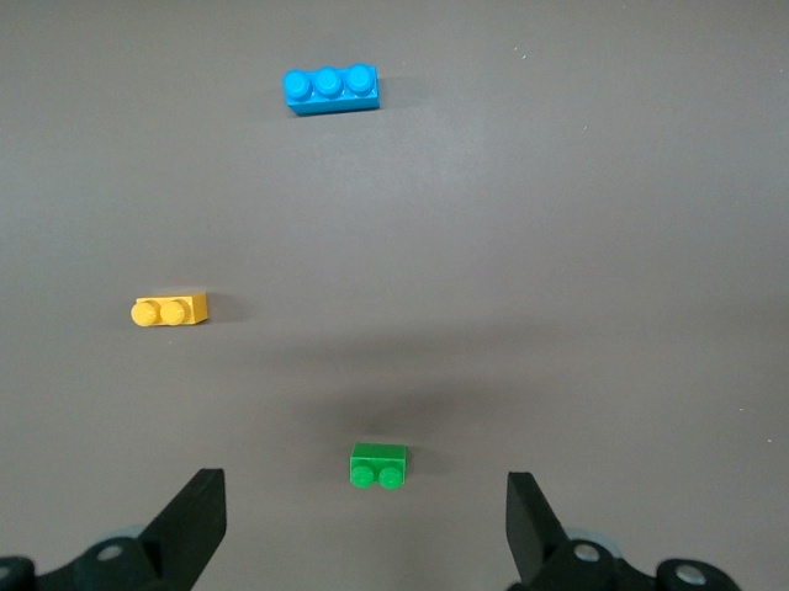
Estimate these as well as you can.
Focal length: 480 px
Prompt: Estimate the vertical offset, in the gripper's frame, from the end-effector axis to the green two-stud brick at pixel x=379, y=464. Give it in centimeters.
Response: Move the gripper 15.4 centimetres down.

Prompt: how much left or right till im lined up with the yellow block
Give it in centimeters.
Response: Maybe 23.2 centimetres to the left.

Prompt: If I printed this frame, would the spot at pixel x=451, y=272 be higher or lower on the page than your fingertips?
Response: The spot at pixel x=451, y=272 is higher in the frame.

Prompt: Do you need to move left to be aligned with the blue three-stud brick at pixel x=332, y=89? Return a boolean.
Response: True

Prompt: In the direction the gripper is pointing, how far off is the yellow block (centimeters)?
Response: Estimated 34.5 centimetres.

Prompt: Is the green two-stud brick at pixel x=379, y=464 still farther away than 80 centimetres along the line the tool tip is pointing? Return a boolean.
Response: False

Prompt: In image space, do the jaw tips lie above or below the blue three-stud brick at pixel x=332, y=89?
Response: In the picture, the jaw tips are below the blue three-stud brick at pixel x=332, y=89.

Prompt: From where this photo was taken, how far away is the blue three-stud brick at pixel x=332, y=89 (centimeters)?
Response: I'd say 46.9 centimetres.

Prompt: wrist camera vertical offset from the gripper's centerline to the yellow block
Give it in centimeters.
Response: Looks like 2.1 centimetres up.

